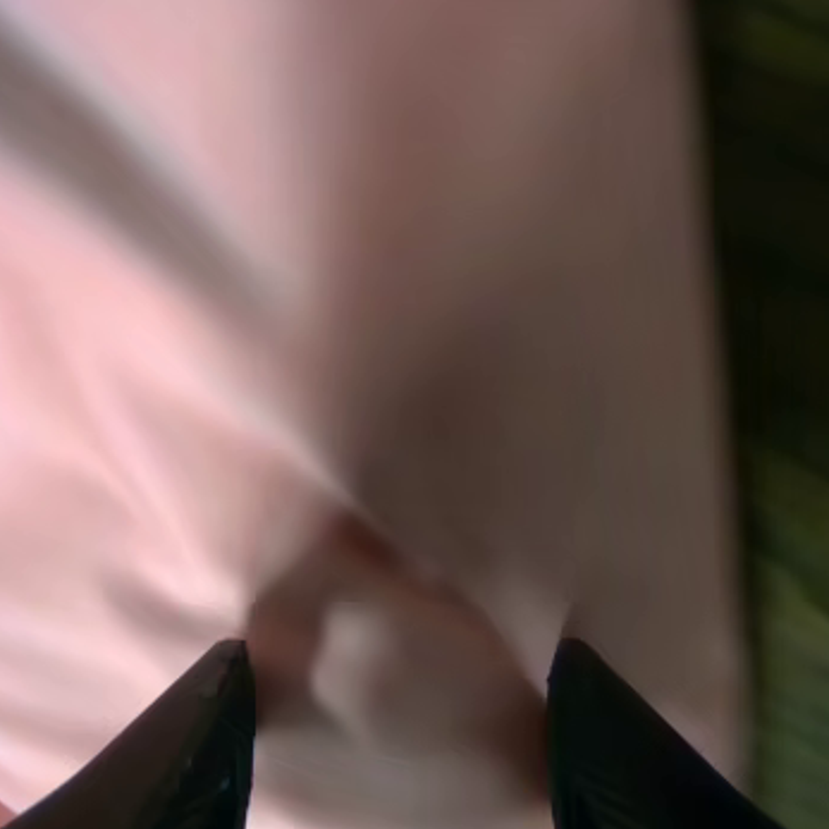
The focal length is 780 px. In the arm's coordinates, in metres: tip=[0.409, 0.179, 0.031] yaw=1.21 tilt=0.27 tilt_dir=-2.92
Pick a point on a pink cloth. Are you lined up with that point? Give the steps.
Pink cloth: pixel (146, 275)
Going straight down, the gripper lands at: (436, 574)
Error right in the image ≈ -0.049 m
Error up in the image ≈ 0.050 m
Image right, in the arm's axes = (cos(yaw), sin(yaw)) = (cos(1.21), sin(1.21)) = (0.353, 0.936)
Image up, in the arm's axes = (-sin(yaw), cos(yaw)) = (-0.936, 0.353)
Move = error right · image right + error up · image up = -0.049 · (0.353, 0.936) + 0.050 · (-0.936, 0.353) = (-0.064, -0.028) m
New position = tip + move = (0.409, 0.179) + (-0.064, -0.028) = (0.345, 0.151) m
Length of the move = √((-0.064)² + (-0.028)²) = 0.070 m
Lined up (within 0.02 m)? 0.070 ≥ 0.02, so no
